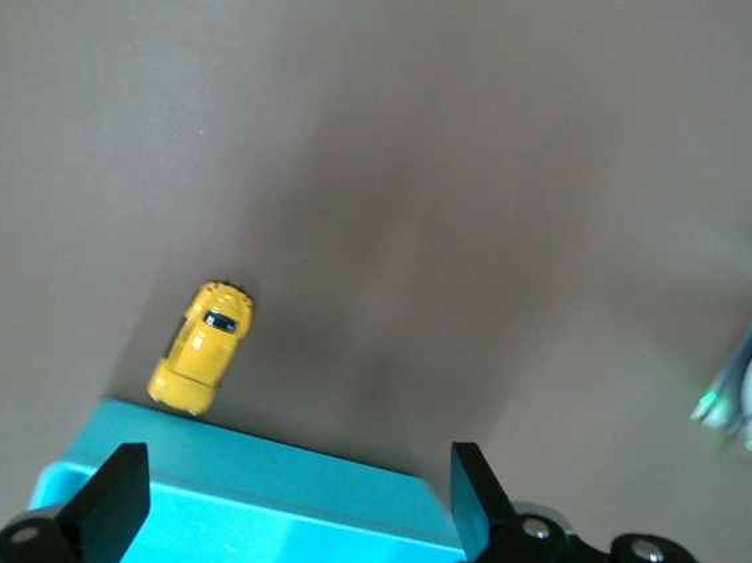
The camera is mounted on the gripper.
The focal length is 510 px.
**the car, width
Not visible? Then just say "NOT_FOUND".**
Best guess: 0.045 meters.

